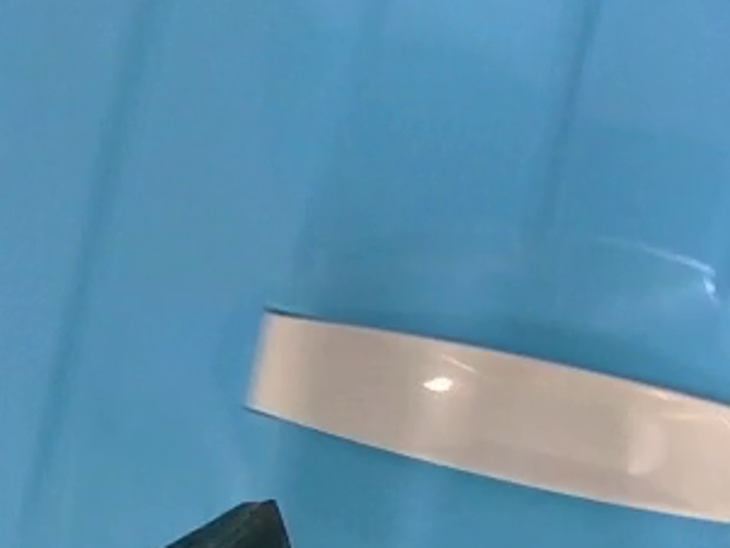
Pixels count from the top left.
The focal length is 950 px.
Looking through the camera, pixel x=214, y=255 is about 0.200 metres away.
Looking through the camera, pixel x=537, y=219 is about 0.196 metres away.
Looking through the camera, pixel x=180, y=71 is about 0.205 metres away.
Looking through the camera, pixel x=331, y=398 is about 0.193 metres away.
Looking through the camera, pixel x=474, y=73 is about 0.201 metres away.
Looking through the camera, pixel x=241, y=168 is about 0.202 metres away.
